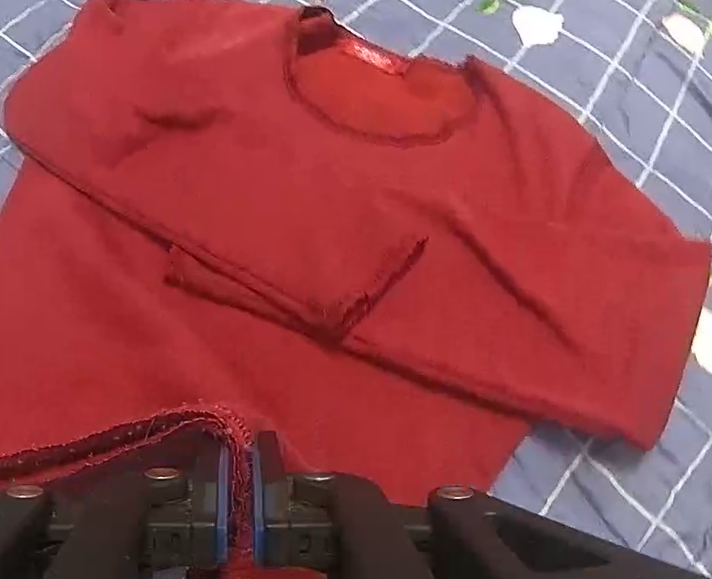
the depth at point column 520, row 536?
Point column 520, row 536 has a depth from the camera of 83 mm.
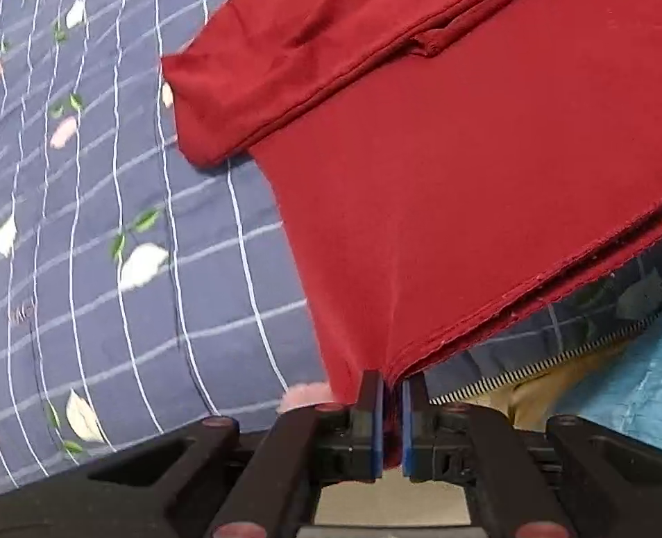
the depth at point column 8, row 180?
Point column 8, row 180 has a depth from the camera of 633 mm.
